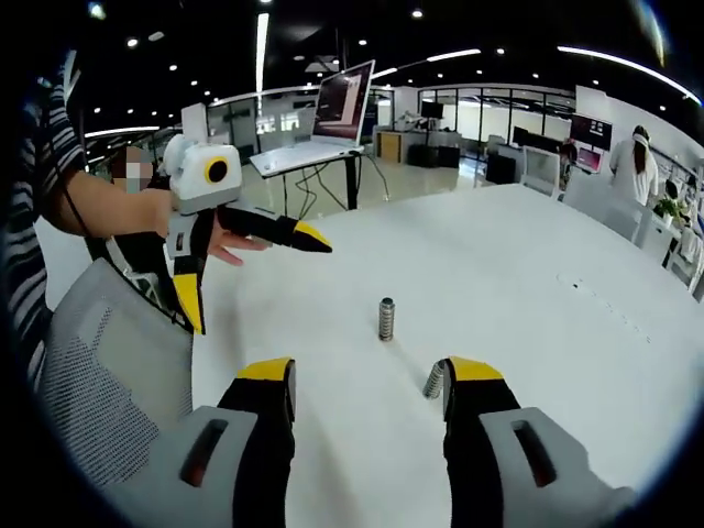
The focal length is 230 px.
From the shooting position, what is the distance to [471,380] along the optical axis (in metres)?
0.08

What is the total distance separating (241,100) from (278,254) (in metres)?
5.38

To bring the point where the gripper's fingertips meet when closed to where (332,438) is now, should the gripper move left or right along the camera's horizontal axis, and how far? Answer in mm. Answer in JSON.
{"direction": "left", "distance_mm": 28}

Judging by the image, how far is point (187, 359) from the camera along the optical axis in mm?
224

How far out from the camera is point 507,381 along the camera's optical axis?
0.19 m

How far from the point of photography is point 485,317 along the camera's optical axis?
26.8 centimetres

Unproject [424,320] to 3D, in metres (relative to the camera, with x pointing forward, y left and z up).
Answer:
(0.274, -0.078, -0.075)

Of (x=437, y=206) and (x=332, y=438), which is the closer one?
(x=332, y=438)

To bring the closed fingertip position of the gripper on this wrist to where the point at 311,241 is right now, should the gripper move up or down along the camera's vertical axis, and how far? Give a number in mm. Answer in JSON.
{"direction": "up", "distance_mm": 82}

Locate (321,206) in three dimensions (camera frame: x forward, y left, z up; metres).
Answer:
(2.574, 0.443, 0.612)

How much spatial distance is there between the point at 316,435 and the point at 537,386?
23.1cm

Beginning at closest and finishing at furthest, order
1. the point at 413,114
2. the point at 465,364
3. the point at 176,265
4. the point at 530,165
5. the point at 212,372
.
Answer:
the point at 465,364, the point at 176,265, the point at 212,372, the point at 530,165, the point at 413,114

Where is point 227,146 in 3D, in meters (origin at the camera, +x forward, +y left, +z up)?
(0.184, 0.133, 0.113)

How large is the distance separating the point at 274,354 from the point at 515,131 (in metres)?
5.53

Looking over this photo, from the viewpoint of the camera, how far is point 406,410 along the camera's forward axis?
0.588 feet

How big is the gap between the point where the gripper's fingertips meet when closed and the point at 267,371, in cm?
6.0

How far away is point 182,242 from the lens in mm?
162

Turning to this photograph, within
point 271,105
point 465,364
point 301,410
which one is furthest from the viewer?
point 271,105

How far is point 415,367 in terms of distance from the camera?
0.22m

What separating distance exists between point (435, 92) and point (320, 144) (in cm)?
577.3

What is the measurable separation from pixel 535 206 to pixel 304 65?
542.8 centimetres

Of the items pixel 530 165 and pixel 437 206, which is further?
pixel 530 165

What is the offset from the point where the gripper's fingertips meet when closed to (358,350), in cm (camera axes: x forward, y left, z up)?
(11.8, 0.7, -3.8)

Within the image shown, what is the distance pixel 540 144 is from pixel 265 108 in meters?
5.75

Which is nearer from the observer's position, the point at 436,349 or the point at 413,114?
the point at 436,349

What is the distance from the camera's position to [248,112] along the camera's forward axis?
152.76 inches

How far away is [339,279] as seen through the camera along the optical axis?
353mm
